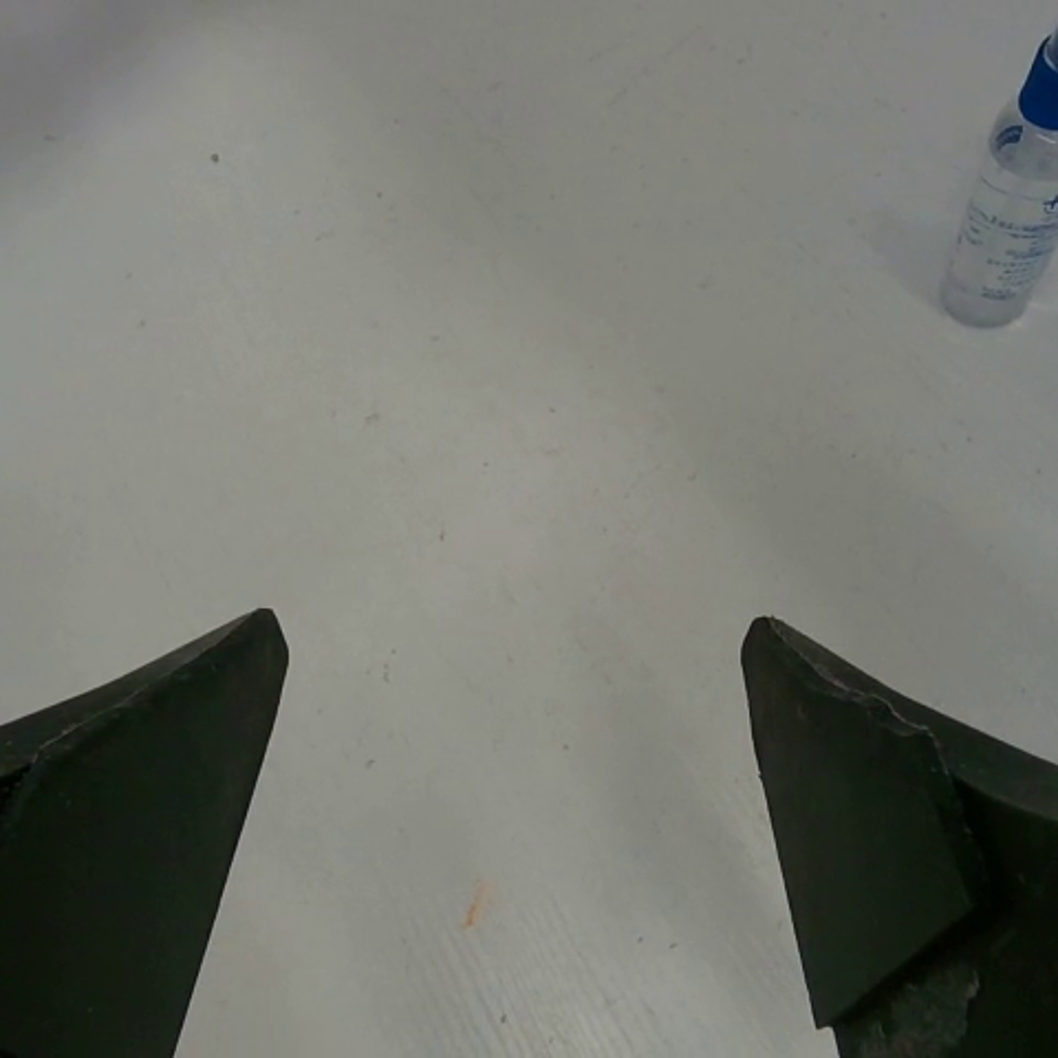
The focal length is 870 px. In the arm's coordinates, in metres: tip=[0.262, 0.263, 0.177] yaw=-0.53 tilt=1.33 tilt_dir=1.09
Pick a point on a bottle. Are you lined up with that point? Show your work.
Bottle: pixel (1048, 133)
Going straight down, the gripper lands at: (622, 789)
Error right in the picture ≈ 0.142 m
Error up in the picture ≈ 0.165 m
Picture right, in the arm's axes = (cos(yaw), sin(yaw)) = (cos(-0.53), sin(-0.53)) = (0.863, -0.506)
Picture up, in the arm's axes = (-sin(yaw), cos(yaw)) = (0.506, 0.863)
Move = error right × picture right + error up × picture up = 0.142 × (0.863, -0.506) + 0.165 × (0.506, 0.863) = (0.206, 0.071) m
Goal = tip + move = (0.262, 0.263) + (0.206, 0.071) = (0.468, 0.334) m
Length of the move = √(0.206² + 0.071²) = 0.218 m
Lined up (within 0.02 m)? 0.218 ≥ 0.02, so no
